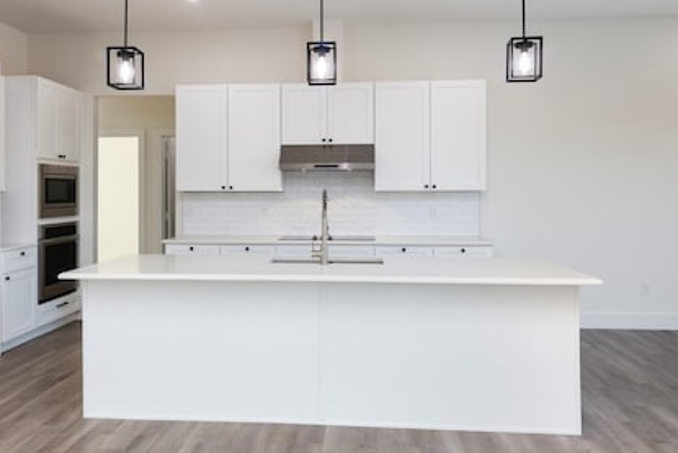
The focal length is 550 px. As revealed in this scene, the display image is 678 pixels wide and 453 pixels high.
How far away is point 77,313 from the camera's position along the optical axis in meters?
5.65

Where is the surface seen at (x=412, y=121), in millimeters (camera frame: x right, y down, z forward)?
(678, -979, 5119)

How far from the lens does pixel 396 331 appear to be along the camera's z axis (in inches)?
127

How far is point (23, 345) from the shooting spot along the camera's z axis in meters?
4.74

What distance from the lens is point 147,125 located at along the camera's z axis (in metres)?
7.08

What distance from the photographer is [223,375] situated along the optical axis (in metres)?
3.27

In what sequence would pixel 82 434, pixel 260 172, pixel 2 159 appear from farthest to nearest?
pixel 260 172
pixel 2 159
pixel 82 434

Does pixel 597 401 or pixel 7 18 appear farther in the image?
pixel 7 18

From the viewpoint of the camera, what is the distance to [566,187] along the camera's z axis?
18.0ft

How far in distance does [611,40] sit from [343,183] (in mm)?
2951

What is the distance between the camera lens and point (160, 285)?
3226mm

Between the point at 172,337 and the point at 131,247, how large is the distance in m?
4.56

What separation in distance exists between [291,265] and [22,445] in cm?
173

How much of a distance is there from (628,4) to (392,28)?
2092 millimetres

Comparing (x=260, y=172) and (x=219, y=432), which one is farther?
(x=260, y=172)

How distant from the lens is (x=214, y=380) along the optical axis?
3269mm

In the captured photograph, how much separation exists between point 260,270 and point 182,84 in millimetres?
3128

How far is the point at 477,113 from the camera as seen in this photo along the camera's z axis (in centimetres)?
508

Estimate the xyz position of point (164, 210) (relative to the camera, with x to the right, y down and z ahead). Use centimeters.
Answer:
(-232, -22, 718)

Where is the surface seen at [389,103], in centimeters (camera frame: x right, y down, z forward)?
(47, -115, 512)

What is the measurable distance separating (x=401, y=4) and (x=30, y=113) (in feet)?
11.2

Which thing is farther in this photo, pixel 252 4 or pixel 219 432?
pixel 252 4

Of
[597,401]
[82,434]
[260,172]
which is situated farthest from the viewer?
[260,172]
